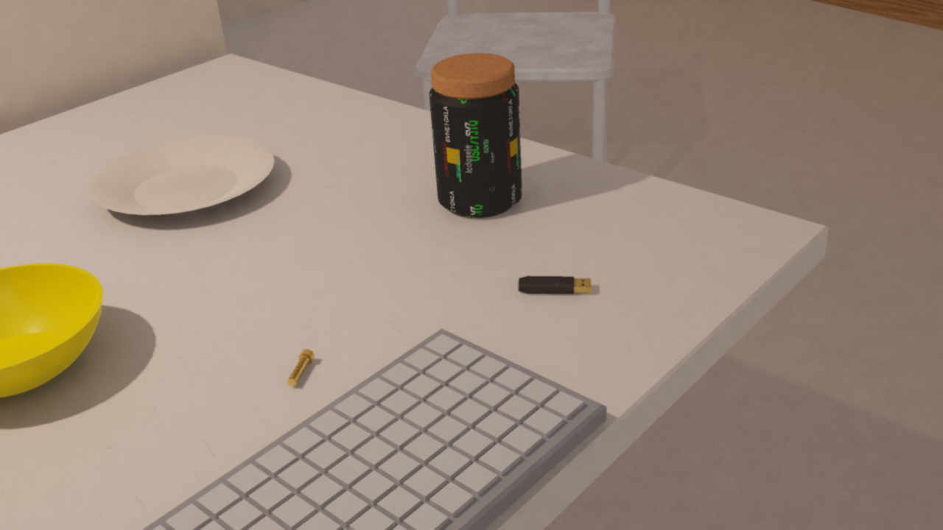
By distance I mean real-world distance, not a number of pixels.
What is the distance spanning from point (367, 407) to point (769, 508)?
1.216 meters

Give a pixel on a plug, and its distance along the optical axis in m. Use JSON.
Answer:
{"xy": [553, 285], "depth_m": 0.682}

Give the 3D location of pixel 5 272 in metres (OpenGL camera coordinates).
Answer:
(-0.322, -0.005, -0.675)

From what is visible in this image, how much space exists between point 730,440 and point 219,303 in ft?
4.138

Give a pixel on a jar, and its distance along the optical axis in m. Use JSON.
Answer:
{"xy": [476, 134], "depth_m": 0.746}

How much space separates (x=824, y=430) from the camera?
5.756 ft

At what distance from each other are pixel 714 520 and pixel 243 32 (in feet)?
10.110

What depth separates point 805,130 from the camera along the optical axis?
2867 millimetres

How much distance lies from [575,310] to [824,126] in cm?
246.2

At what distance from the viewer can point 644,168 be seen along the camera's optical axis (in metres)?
2.708

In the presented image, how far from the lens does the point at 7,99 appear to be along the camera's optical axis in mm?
1022

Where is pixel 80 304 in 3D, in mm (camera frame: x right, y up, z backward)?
(-267, -27, -668)

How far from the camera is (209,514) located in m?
0.502

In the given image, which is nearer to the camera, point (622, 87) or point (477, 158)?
point (477, 158)

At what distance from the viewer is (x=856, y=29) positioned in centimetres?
360.6

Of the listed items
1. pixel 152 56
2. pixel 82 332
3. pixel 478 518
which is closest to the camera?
pixel 478 518

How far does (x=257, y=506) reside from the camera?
1.656 ft

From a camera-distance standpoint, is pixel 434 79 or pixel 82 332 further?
pixel 434 79

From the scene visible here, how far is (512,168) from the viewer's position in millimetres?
775
